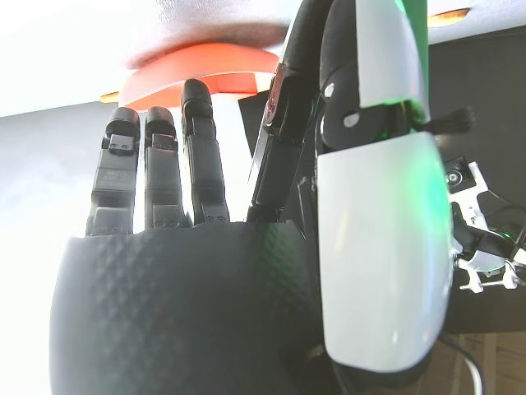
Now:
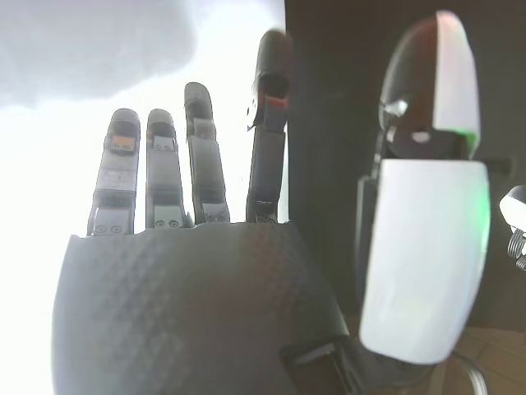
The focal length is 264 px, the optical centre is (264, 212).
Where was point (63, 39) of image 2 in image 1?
[85, 149]
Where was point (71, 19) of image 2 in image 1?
[88, 137]
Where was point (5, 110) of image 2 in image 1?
[53, 196]
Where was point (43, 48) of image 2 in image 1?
[73, 156]
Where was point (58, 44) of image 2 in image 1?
[82, 152]
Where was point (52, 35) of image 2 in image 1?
[78, 148]
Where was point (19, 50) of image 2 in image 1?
[60, 160]
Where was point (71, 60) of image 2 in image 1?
[90, 160]
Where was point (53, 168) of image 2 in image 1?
[82, 228]
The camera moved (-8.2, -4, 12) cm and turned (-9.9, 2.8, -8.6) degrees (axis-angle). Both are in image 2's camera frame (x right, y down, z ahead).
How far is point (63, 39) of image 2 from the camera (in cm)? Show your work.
Same point in image 1: (85, 149)
Lens distortion: too large to triangulate
Depth by eye ≈ 21.9 cm
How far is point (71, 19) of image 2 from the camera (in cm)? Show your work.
Same point in image 1: (88, 137)
Lens distortion: too large to triangulate
Depth by eye ≈ 21.8 cm
